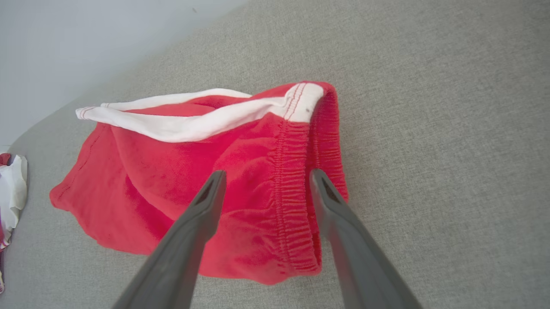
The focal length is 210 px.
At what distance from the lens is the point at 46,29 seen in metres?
0.363

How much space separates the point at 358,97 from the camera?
17.4 centimetres

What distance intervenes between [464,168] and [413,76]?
0.081 m

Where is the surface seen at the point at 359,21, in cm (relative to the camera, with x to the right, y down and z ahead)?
(8.1, -12.5, 19.6)

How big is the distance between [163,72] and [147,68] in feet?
0.123

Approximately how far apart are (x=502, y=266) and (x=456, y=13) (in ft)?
0.654

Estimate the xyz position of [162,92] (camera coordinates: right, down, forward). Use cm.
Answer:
(-12.4, -6.8, 23.5)

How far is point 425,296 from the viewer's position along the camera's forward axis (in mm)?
136

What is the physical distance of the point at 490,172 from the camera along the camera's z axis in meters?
0.143

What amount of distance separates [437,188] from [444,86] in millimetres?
82

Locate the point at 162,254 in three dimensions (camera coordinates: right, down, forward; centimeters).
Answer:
(-3.4, 3.1, 6.3)

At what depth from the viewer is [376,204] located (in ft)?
0.497

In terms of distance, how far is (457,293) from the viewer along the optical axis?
133 millimetres

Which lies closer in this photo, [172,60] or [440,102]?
[440,102]

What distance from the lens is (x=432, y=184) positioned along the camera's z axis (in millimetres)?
148

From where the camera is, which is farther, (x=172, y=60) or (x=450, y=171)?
(x=172, y=60)

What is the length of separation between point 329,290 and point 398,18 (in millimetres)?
235

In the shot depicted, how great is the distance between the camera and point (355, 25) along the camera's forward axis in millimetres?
196

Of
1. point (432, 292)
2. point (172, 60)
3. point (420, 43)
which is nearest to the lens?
point (432, 292)

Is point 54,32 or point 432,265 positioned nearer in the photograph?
point 432,265

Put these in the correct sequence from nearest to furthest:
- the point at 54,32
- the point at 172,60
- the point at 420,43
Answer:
the point at 420,43, the point at 172,60, the point at 54,32

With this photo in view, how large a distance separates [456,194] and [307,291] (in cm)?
12.5

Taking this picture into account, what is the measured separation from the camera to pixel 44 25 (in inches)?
13.99
